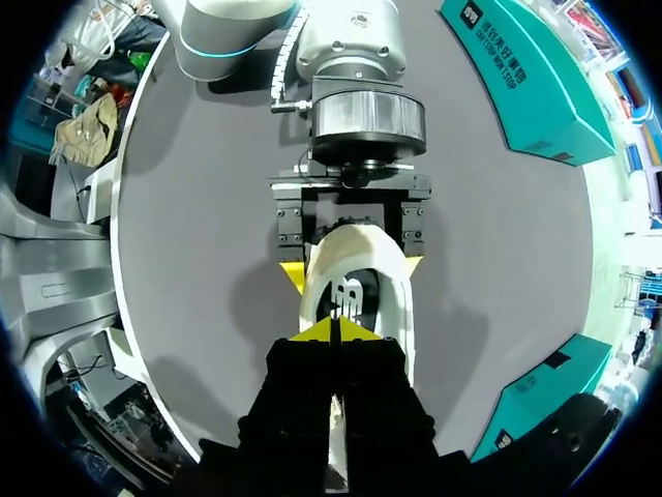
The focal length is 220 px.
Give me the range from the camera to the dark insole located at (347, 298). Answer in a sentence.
The range from the camera to the dark insole located at (347, 298) is 0.184 m.

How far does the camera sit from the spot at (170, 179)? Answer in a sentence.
The estimated depth of the spot at (170, 179) from the camera is 0.223 m.

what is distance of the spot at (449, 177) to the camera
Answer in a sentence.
The distance from the camera to the spot at (449, 177) is 0.230 m.

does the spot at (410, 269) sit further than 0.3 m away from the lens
no

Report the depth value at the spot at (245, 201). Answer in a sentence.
The picture puts the spot at (245, 201) at a depth of 0.225 m.

